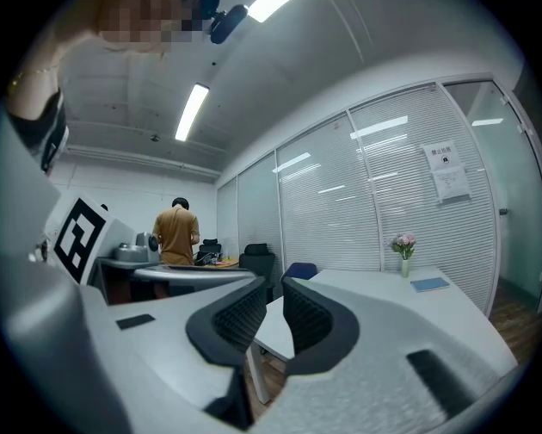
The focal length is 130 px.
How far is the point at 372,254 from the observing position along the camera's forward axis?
2.985 feet

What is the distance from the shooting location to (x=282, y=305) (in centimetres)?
62.6

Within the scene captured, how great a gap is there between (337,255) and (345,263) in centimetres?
10.9

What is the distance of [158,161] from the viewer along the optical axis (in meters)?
2.240

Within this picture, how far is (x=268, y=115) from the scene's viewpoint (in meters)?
1.987

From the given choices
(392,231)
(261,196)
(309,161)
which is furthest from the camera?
(261,196)

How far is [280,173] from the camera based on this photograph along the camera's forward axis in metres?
1.740

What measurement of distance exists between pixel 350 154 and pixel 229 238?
2.563 metres

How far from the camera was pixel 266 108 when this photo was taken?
2058 mm

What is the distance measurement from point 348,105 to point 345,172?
2.586ft

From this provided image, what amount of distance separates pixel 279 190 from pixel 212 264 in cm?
137.9

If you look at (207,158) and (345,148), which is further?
(207,158)

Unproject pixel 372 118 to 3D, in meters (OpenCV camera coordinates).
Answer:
(0.987, -0.960, 0.869)

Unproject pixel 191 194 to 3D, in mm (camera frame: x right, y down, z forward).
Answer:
(-2064, -584, 3052)

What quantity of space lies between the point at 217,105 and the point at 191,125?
3.118 feet

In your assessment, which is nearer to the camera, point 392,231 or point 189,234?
point 392,231

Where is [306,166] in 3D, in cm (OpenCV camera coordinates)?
(41.8, -59.3, 143.6)

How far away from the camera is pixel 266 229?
1870mm

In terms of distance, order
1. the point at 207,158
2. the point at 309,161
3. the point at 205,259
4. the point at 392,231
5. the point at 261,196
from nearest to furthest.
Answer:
1. the point at 392,231
2. the point at 309,161
3. the point at 205,259
4. the point at 261,196
5. the point at 207,158

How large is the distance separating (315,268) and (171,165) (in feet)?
11.415

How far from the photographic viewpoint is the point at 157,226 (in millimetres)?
1074

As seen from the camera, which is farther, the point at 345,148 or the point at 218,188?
the point at 218,188

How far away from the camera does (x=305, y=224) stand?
1415 millimetres
